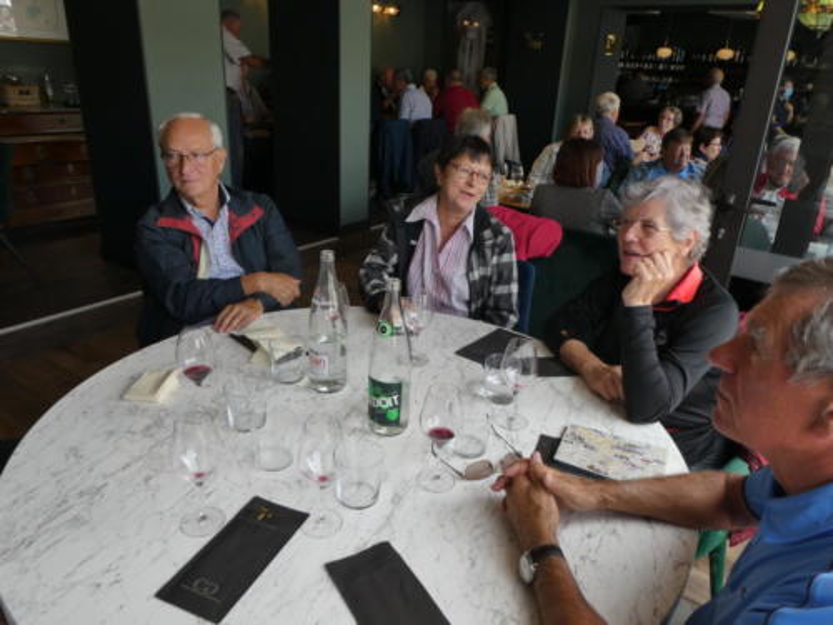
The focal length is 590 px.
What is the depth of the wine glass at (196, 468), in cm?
110.2
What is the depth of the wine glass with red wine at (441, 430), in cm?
133.6
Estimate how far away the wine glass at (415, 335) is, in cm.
181.2
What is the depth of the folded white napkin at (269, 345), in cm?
169.1
